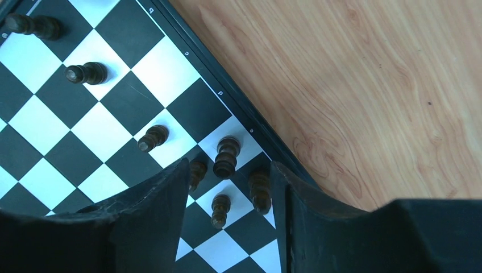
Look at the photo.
the dark pawn at x=89, y=73 camera range = 15.8 cm
the dark pawn at x=89, y=73 longest dimension = 2.7 cm
